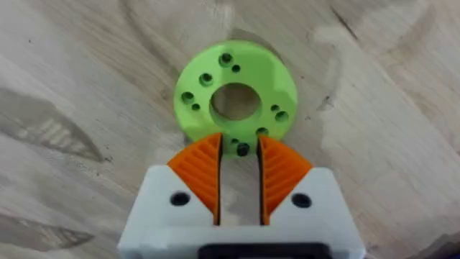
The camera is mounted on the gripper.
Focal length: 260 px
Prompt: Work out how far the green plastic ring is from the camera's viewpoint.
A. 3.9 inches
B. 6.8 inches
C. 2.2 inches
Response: B.

